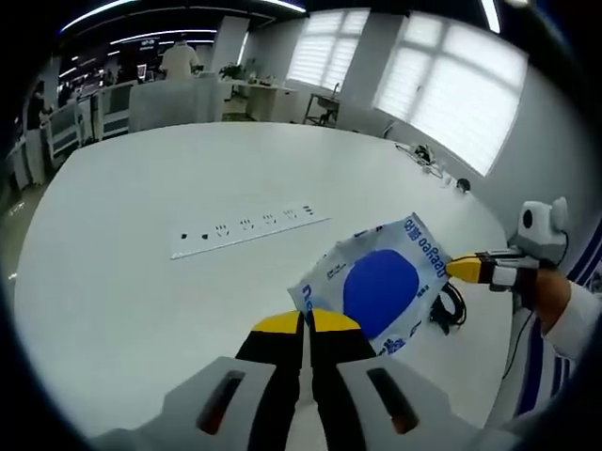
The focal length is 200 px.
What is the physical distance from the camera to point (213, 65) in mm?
3437

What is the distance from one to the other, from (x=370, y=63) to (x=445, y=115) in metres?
1.33

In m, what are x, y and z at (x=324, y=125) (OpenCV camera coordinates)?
(0.270, -1.466, 2.691)

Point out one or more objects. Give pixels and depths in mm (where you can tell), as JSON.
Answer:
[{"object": "clear plastic bag", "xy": [381, 291]}, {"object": "white power strip", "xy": [249, 225], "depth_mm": 313}, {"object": "black cable", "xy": [451, 305]}, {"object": "white table", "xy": [141, 272], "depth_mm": 190}]

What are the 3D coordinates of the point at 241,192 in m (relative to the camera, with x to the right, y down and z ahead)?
(-0.128, -0.062, 0.371)

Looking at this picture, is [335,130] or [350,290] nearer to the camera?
[350,290]

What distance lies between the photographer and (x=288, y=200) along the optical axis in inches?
15.44

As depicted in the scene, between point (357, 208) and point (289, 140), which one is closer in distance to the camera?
point (357, 208)

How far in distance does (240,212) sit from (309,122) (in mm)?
3016

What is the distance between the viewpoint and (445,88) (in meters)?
1.43

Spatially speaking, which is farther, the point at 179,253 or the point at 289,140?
the point at 289,140

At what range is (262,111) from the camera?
2991mm

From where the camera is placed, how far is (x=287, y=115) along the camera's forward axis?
2958mm

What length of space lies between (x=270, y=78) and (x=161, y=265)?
11.149 ft

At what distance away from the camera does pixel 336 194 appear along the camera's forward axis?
46.2 centimetres

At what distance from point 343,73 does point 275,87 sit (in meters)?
1.12

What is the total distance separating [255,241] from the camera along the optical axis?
0.29 m

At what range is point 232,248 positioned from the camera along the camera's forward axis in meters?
0.27
